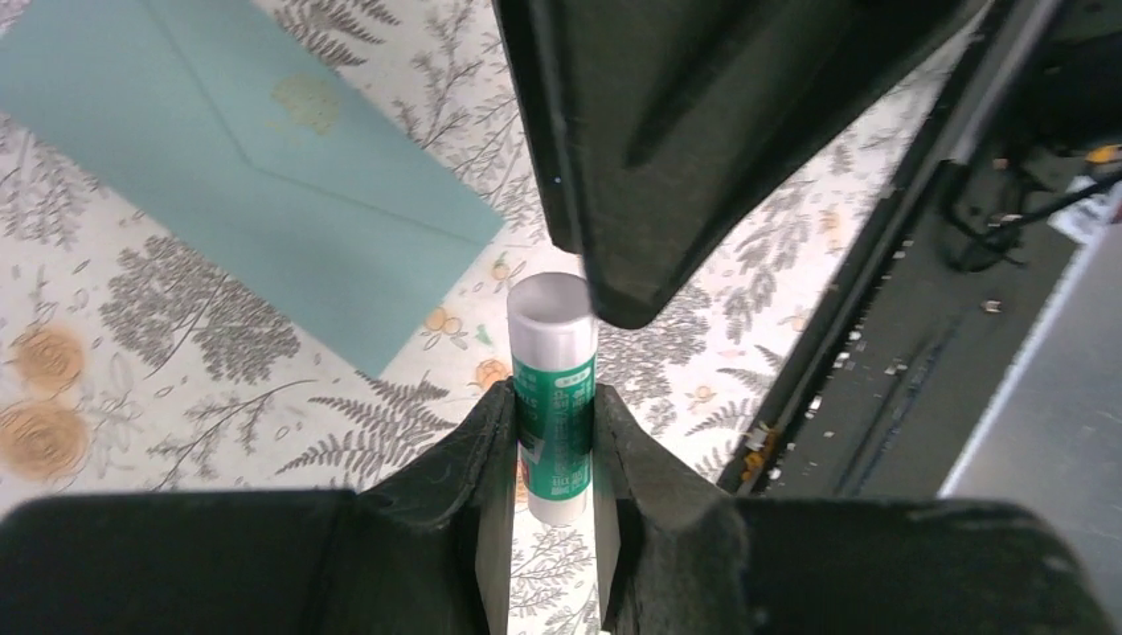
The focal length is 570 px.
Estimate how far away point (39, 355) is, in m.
0.270
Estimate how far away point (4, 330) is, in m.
0.266
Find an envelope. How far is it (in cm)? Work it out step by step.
Location: (170, 89)
Opposite edges: (176, 235), (307, 53)
Apparent span = √((307 - 176)² + (235 - 53)²) = 224 px
Real span ≈ 10.9 cm
Depth = focal length · real span / apparent span = 570 · 10.9 / 224 = 27.7 cm
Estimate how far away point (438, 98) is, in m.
0.288
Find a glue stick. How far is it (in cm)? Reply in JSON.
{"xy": [551, 318], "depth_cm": 11.5}
